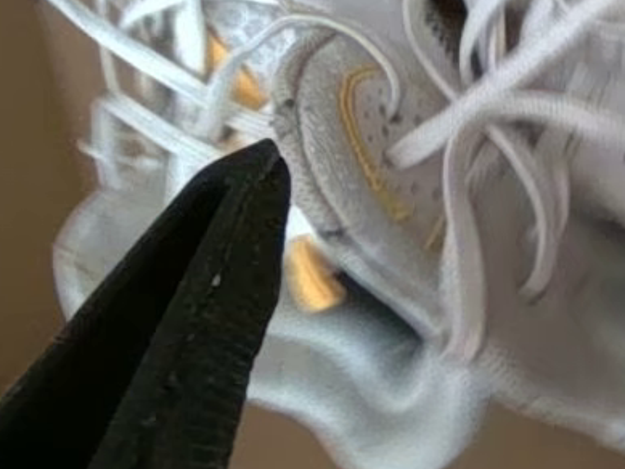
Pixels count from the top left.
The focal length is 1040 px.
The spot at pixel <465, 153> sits 9 in from the camera.
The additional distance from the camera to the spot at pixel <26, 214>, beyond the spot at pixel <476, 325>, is 6 in.
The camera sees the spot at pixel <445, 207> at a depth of 9 in.
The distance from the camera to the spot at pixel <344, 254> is 9 in.
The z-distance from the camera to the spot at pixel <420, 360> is 10 in.
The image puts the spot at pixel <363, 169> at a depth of 9 in.
